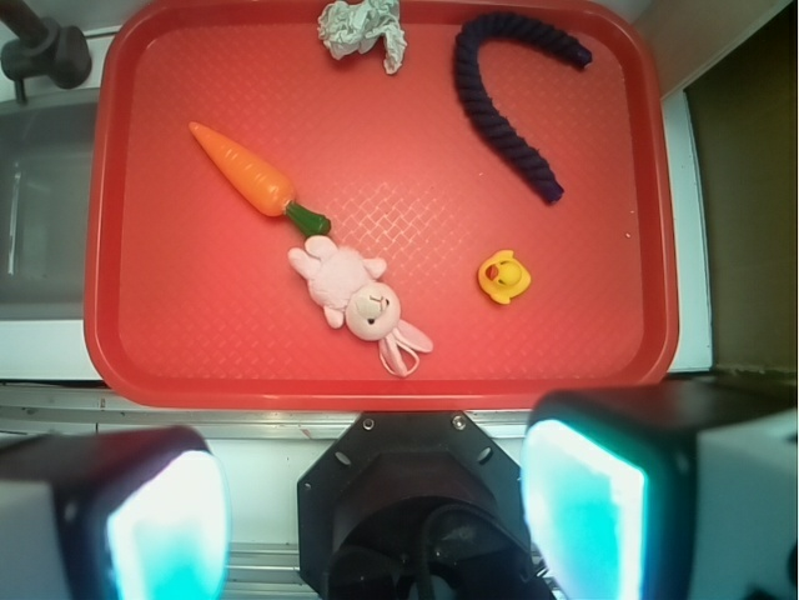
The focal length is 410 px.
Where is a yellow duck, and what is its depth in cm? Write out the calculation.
Pixel: (504, 275)
Edge pixels: (484, 291), (521, 264)
Size in the image = √((521 - 484)² + (291 - 264)²) = 46 px
True size ≈ 3.0 cm
Distance from the camera = focal length · true size / size in the image = 410 · 3.0 / 46 = 26.7 cm
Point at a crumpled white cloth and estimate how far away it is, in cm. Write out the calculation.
Pixel: (362, 28)
Edge pixels: (320, 37), (403, 37)
Size in the image = 403 - 320 = 83 px
True size ≈ 5.9 cm
Distance from the camera = focal length · true size / size in the image = 410 · 5.9 / 83 = 29.1 cm
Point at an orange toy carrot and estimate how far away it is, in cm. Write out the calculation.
Pixel: (249, 178)
Edge pixels: (243, 195), (270, 166)
Size in the image = √((270 - 243)² + (195 - 166)²) = 40 px
True size ≈ 2.6 cm
Distance from the camera = focal length · true size / size in the image = 410 · 2.6 / 40 = 26.6 cm
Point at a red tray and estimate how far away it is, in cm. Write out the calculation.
Pixel: (189, 336)
Edge pixels: (90, 205), (668, 205)
Size in the image = 668 - 90 = 578 px
True size ≈ 41.0 cm
Distance from the camera = focal length · true size / size in the image = 410 · 41.0 / 578 = 29.1 cm
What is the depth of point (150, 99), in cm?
29.3
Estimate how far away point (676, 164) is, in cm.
30.9
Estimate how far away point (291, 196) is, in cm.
27.1
